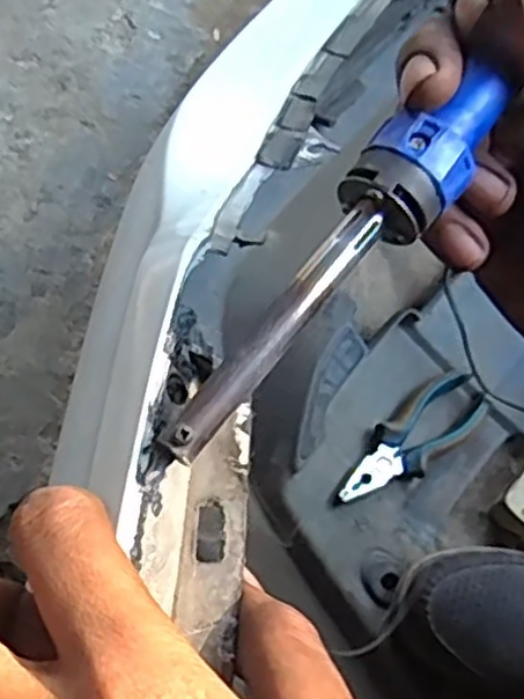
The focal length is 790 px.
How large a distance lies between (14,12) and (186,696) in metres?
0.779

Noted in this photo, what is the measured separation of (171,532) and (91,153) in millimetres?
577

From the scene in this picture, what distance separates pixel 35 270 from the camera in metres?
0.670

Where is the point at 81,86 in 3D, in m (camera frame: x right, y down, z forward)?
(-0.172, -0.247, 0.740)

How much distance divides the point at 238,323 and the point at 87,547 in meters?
0.499

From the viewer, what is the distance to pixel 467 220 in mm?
242

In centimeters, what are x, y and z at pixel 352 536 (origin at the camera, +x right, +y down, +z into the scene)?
(6.8, 14.7, 62.5)

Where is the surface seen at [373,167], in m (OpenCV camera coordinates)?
(0.028, -0.047, 0.215)

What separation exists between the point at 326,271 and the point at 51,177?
0.549 metres

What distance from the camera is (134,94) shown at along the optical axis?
741mm

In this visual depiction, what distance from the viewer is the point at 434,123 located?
217mm

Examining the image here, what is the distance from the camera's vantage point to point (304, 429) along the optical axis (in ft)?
2.032

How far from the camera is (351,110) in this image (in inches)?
28.05

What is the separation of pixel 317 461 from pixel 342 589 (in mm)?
100

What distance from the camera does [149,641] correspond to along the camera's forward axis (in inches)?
5.22

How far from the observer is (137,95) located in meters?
0.741

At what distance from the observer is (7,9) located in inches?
30.02
